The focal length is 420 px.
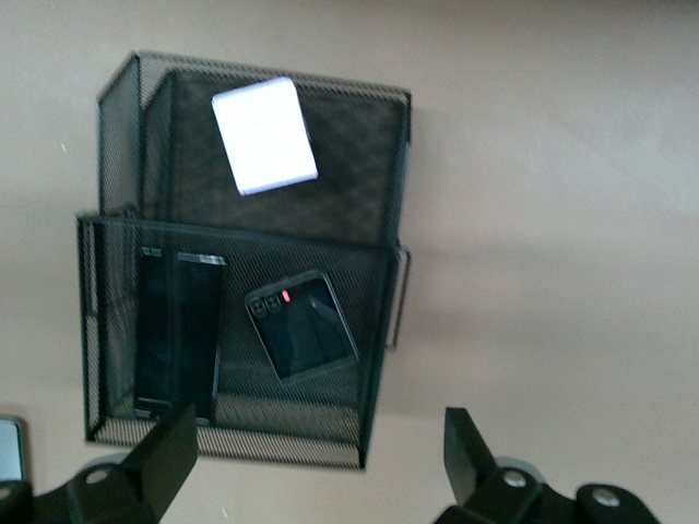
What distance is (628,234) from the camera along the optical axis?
0.483 meters

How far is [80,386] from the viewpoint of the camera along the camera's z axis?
515mm

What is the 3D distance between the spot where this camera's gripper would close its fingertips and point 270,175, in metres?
0.261

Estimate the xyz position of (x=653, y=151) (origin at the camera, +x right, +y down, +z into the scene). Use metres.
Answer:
(0.332, -0.124, 0.461)

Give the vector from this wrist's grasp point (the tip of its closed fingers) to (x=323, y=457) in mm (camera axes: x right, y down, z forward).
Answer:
(-15, 113, 210)

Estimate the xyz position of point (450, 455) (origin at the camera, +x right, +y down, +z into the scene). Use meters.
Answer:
(0.033, 0.064, 0.139)

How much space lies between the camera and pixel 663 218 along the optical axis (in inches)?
18.88

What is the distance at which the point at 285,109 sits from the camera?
0.364 meters

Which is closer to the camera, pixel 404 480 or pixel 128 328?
pixel 128 328

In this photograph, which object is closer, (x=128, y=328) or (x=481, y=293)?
(x=128, y=328)

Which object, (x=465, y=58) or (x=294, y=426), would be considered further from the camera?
(x=465, y=58)

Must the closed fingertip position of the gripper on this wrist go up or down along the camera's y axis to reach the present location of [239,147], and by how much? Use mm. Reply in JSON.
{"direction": "up", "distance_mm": 161}

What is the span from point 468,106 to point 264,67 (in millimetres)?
216

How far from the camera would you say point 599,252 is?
1.598 ft

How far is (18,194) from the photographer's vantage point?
459 mm

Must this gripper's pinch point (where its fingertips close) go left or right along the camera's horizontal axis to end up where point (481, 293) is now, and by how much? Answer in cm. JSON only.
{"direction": "right", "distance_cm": 16.2}

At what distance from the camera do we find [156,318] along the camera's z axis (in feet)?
1.204

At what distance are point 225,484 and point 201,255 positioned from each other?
1.175 feet

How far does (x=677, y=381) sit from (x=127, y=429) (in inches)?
24.81

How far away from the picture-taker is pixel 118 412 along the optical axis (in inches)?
15.38

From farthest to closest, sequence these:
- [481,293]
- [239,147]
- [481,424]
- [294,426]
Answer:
[481,424] > [481,293] > [294,426] > [239,147]

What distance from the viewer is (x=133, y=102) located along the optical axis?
14.33 inches

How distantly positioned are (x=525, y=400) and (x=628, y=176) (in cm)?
29.1

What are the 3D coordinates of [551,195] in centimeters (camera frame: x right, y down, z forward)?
(22.2, -7.6, 47.1)

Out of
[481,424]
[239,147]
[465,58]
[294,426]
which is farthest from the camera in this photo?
[481,424]

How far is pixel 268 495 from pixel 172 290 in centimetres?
34.7

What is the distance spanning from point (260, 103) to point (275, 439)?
30.0 centimetres
